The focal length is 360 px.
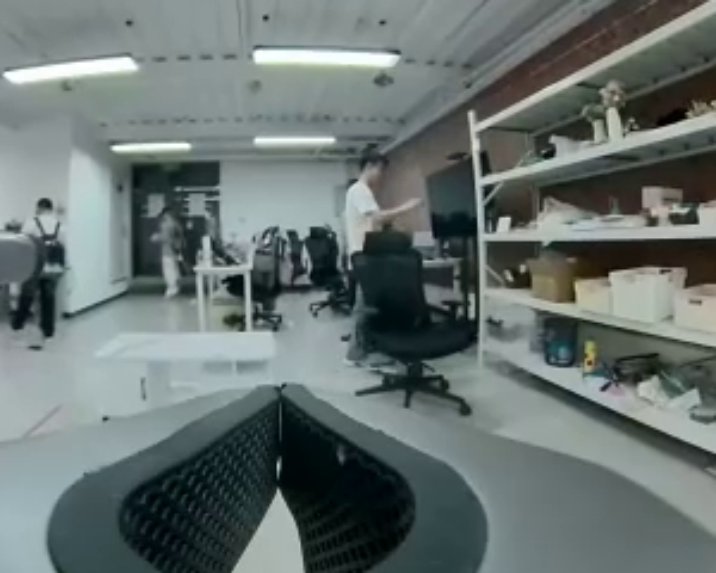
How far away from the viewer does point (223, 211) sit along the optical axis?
17.161 feet

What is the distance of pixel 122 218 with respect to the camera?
16.958ft

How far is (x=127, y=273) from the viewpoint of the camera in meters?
5.472

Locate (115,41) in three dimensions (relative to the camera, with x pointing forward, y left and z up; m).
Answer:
(2.226, 2.054, 2.107)

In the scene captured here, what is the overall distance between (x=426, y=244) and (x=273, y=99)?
2.628 meters

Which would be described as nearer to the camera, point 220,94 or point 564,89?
point 564,89

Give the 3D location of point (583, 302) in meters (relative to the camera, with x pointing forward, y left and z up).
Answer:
(1.889, -1.212, -0.112)

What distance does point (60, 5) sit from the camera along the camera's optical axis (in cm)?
157.0

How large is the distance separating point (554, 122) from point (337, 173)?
3632 mm

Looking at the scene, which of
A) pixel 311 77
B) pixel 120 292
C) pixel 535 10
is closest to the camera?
pixel 535 10

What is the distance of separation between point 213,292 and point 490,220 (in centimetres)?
380.8

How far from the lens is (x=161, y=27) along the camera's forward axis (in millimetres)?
2194

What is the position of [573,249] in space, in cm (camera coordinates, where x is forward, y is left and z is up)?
(258.5, -160.3, 22.7)

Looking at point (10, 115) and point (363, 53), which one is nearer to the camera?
point (363, 53)

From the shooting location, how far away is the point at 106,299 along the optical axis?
495.5cm

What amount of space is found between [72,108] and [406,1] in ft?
14.105

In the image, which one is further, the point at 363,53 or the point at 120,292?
the point at 120,292

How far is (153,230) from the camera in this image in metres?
5.222

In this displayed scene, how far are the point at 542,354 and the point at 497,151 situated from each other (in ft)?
6.346

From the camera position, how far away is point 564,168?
2.047 meters

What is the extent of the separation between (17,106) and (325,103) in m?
4.199

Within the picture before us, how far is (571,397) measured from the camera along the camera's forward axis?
2.193 m

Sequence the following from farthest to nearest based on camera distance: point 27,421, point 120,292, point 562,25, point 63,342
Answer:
point 120,292 > point 63,342 > point 562,25 > point 27,421
